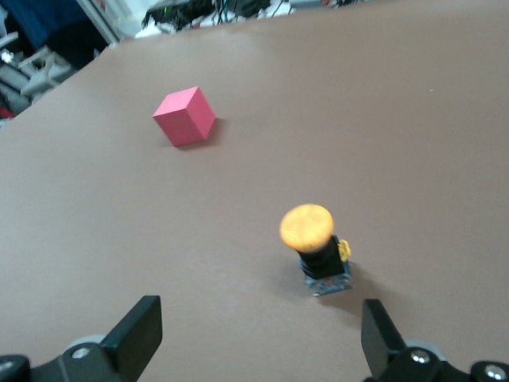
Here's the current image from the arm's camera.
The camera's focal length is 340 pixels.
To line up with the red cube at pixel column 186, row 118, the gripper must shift left.
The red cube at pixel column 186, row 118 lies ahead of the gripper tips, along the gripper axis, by 0.34m.
